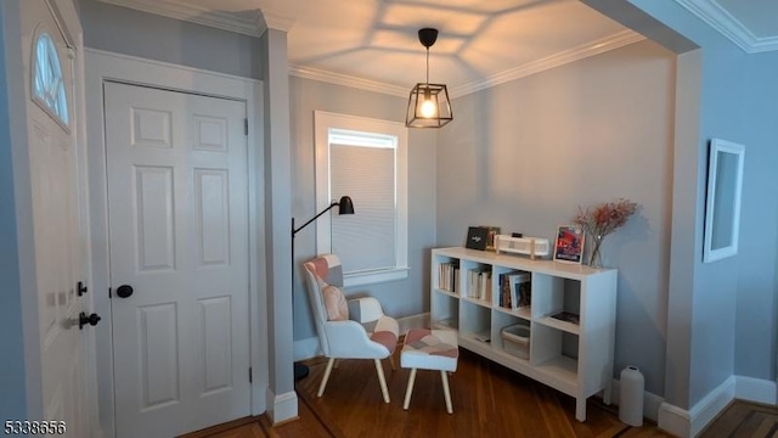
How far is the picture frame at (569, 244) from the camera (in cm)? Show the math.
Edges: (569, 225), (569, 262)
Actual size: about 26.7 cm
Size in the image = 262 - 225 = 37 px
Focal length: about 380 px
Distance = focal length * actual size / size in the image = 380 * 26.7 / 37 = 274.2 cm
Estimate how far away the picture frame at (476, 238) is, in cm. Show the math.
Edges: (476, 226), (476, 250)
Actual size: about 21.1 cm
Size in the image = 250 - 226 = 24 px
Distance = focal length * actual size / size in the image = 380 * 21.1 / 24 = 334.1 cm
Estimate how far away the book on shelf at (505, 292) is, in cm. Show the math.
Edges: (504, 273), (505, 307)
Actual size: about 25.9 cm
Size in the image = sqrt((505 - 504)^2 + (307 - 273)^2) = 34 px
Distance = focal length * actual size / size in the image = 380 * 25.9 / 34 = 289.5 cm
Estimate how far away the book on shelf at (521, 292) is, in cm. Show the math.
Edges: (519, 272), (521, 307)
Actual size: about 26.1 cm
Size in the image = sqrt((521 - 519)^2 + (307 - 272)^2) = 35 px
Distance = focal length * actual size / size in the image = 380 * 26.1 / 35 = 283.4 cm
